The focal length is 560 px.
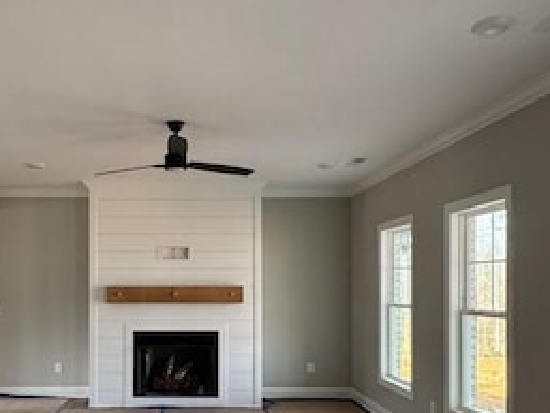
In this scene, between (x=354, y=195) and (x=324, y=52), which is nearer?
(x=324, y=52)

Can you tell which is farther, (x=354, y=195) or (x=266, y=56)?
(x=354, y=195)

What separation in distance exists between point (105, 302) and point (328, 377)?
2971 mm

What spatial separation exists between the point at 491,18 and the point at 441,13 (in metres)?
0.24

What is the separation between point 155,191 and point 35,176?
1.37 metres

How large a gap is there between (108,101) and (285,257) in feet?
13.1

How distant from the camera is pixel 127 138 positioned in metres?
4.52

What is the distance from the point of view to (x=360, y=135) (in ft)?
15.8

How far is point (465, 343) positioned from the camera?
466cm

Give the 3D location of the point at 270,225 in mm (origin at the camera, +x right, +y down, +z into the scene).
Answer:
(-116, 290, 7205)

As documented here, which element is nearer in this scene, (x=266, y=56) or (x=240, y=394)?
(x=266, y=56)

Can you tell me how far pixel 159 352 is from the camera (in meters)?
6.46

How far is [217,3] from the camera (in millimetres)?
2480

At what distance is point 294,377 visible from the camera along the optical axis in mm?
7011

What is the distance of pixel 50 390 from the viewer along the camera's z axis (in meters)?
6.45

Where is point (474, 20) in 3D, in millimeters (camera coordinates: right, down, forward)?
(844, -797, 2828)

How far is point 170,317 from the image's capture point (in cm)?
637

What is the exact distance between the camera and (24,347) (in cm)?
649

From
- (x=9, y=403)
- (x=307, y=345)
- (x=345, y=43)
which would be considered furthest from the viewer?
(x=307, y=345)

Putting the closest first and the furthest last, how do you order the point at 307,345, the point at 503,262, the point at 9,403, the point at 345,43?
the point at 345,43
the point at 503,262
the point at 9,403
the point at 307,345

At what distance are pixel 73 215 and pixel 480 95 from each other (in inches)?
191

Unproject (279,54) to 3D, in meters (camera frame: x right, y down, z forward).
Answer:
(-0.01, -0.76, 3.07)

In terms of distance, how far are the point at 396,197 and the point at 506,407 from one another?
2509mm
